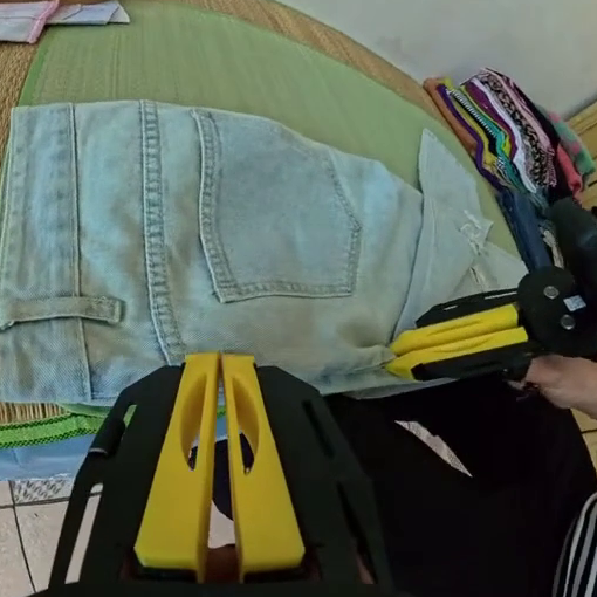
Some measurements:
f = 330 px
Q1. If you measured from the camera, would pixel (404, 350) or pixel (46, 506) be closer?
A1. Looking at pixel (404, 350) and pixel (46, 506), the camera sits closer to pixel (404, 350).

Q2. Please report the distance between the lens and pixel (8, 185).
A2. The estimated depth of pixel (8, 185) from the camera is 19.4 centimeters.

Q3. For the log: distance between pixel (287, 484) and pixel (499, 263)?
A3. In the real scene, pixel (287, 484) and pixel (499, 263) are separated by 83.9 centimeters, point to point.

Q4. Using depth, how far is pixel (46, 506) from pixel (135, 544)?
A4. Going straight from pixel (46, 506) to pixel (135, 544) covers 81.0 centimeters.

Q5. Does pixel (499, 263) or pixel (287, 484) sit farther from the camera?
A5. In this photo, of pixel (499, 263) and pixel (287, 484), the more distant one is pixel (499, 263).

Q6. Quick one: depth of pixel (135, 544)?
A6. Pixel (135, 544) sits 4.8 centimeters from the camera.

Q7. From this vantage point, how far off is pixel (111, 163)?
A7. The distance between the lens and pixel (111, 163) is 24.2 centimeters.

